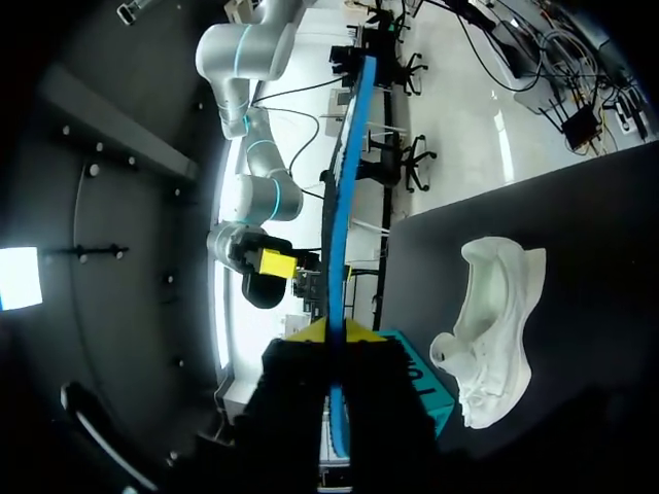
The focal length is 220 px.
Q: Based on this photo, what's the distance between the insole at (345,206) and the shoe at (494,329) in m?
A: 0.22
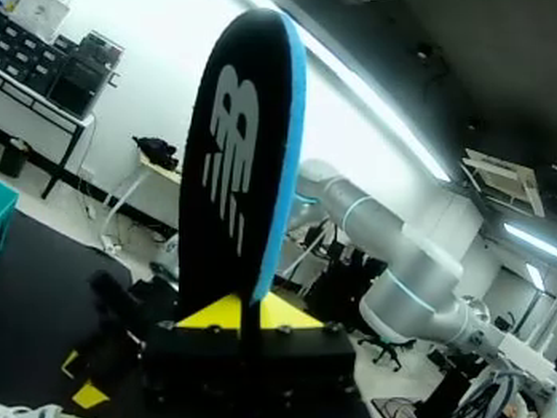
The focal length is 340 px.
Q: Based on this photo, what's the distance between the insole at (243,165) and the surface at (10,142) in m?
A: 3.06
